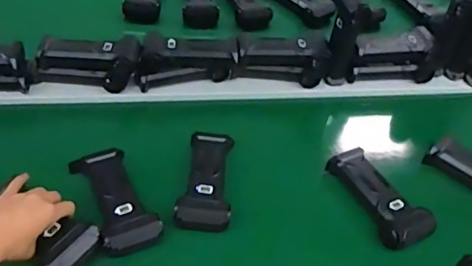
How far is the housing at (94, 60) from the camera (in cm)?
74.9
